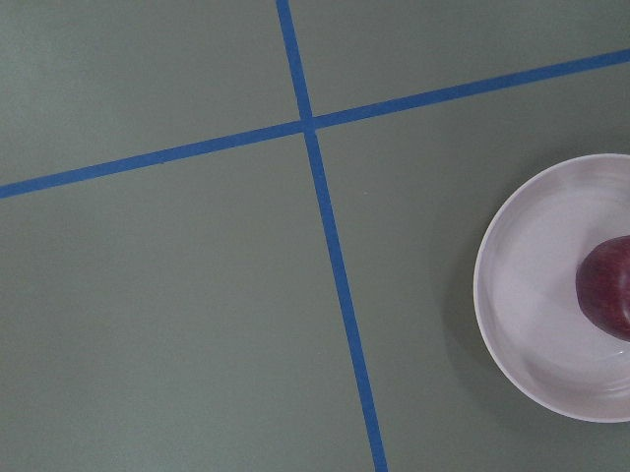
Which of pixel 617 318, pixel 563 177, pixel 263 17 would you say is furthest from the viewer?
pixel 263 17

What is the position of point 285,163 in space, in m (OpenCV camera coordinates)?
(-0.024, -0.060, 0.371)

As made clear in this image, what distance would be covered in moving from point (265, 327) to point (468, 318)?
164 millimetres

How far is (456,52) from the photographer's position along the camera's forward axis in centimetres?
36.7

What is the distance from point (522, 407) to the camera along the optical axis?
0.37 m

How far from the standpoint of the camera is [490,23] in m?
0.37

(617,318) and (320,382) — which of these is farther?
(320,382)

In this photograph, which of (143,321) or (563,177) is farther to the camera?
(143,321)

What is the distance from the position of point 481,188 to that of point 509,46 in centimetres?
11.6

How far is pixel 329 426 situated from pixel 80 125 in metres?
0.32

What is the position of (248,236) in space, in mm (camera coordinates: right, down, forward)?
(-54, -1, 373)

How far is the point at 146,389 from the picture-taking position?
0.38m

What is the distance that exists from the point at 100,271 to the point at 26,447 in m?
0.16

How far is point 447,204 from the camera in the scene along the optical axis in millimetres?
368

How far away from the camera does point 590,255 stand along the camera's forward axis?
1.111 ft

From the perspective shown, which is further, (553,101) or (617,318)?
(553,101)

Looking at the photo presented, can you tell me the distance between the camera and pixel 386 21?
368 mm

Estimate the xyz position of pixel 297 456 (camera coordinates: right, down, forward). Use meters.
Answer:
(-0.014, 0.179, 0.373)

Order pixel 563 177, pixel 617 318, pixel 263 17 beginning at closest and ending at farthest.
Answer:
pixel 617 318
pixel 563 177
pixel 263 17

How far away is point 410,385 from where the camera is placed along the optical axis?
37.0 centimetres

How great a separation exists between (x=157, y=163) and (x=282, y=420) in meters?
0.23

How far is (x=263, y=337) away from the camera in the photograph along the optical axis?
1.223 ft

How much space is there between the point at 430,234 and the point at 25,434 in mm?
375
